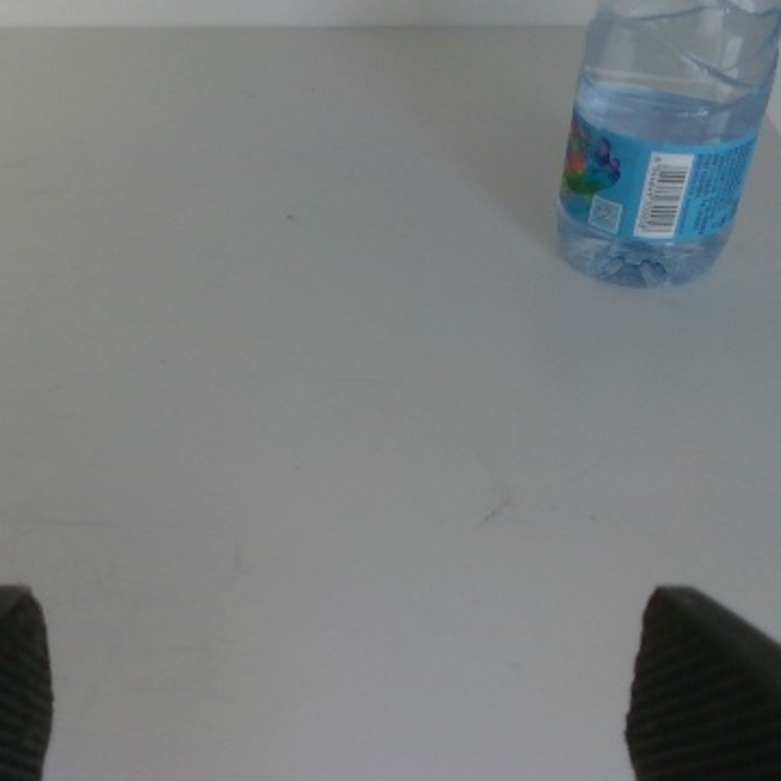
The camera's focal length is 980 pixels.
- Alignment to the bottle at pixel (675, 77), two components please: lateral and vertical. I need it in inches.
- Right: 4.6 inches, up: 2.2 inches
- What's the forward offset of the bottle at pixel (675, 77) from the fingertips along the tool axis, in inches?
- 9.3 inches
